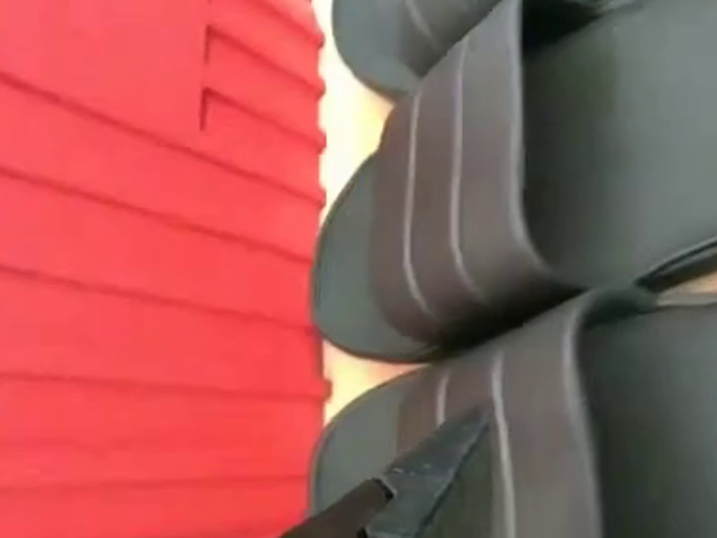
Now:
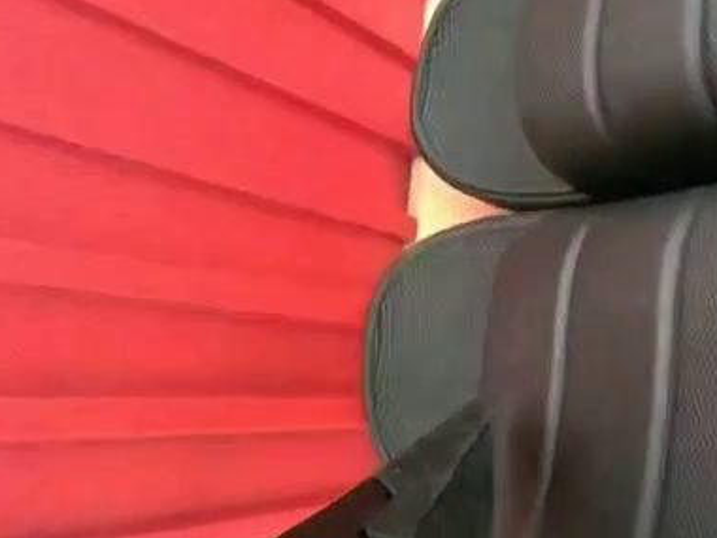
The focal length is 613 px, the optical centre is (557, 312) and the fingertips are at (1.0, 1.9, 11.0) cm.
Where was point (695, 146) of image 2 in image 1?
[478, 308]
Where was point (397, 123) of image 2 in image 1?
[304, 315]
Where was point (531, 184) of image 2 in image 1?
[401, 345]
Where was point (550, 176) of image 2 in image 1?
[409, 338]
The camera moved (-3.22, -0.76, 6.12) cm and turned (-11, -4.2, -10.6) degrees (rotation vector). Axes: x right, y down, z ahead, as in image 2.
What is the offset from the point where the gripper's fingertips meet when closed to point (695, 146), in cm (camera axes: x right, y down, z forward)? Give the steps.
Same point in image 1: (478, 308)
Lens distortion: small
With the camera's turn undone = (478, 308) rotated by (11, 4.2, 10.6) degrees = (535, 179)
Parallax in x = 535 - 695 = -160 px
Pixels from centre = 535 - 557 = -22 px
Depth = (focal length * move right - pixels from centre * move ahead) / parallax = (613 * (-3.22) - (-22) * 6.12) / (-160) = (-1973.86 - (-134.64)) / (-160) = -1839.22 / (-160) = 11.5 cm
Right of the camera = (x - centre x) * depth / focal length = (695 - 557) * 11.5 / 613 = 2.6 cm
Down from the camera = (y - centre y) * depth / focal length = (146 - 312) * 11.5 / 613 = -3.1 cm
Offset = (right, down, depth) - fingertips = (2.6, -3.1, 11.5) - (1.0, 1.9, 11.0) = (1.6, -5.0, 0.5) cm
Is that point where the fingertips would close? no
